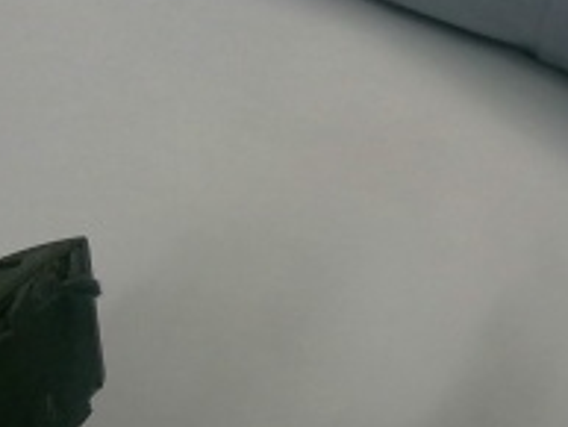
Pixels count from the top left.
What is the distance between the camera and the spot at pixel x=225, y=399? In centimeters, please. The spot at pixel x=225, y=399 sits about 15.8cm away.
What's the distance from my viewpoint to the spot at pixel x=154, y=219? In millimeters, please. Looks like 189mm.
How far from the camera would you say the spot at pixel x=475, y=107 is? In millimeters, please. Estimated at 214mm.
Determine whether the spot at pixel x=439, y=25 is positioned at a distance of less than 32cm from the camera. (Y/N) Y
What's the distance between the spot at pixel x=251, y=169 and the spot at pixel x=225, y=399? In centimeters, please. About 7.2cm.
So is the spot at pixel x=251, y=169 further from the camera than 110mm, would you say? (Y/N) Y
